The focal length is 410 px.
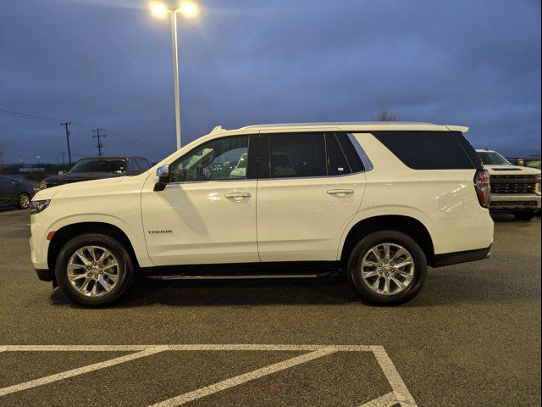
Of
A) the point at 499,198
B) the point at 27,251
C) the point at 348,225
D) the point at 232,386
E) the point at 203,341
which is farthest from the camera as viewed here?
the point at 499,198

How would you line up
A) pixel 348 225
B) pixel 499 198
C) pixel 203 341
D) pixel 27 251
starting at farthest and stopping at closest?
1. pixel 499 198
2. pixel 27 251
3. pixel 348 225
4. pixel 203 341

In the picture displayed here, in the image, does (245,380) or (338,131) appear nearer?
(245,380)

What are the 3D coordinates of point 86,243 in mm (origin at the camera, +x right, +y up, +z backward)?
(-2033, -444, -4473)

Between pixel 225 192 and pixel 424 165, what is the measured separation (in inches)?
87.5

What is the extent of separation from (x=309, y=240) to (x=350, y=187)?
0.72m

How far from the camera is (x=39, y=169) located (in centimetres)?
7444

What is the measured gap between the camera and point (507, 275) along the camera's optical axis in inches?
223

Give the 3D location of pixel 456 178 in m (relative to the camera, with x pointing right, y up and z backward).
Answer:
(2.03, 0.27, -4.42)

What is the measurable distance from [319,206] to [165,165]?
1.75 meters

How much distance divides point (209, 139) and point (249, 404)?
112 inches

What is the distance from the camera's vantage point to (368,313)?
433 centimetres

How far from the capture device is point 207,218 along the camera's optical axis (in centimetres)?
438

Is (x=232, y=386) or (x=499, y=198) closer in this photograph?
(x=232, y=386)

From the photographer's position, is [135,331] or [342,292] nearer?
[135,331]

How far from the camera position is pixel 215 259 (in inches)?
175

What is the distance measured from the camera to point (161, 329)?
13.1 feet

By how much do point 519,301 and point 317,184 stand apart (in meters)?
2.69

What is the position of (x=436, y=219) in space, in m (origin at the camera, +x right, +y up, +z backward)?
(1.80, -0.17, -4.39)

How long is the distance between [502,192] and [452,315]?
7.39 m

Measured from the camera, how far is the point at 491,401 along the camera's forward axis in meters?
2.71

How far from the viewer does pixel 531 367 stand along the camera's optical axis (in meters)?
3.12

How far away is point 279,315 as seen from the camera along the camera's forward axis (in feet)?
14.1
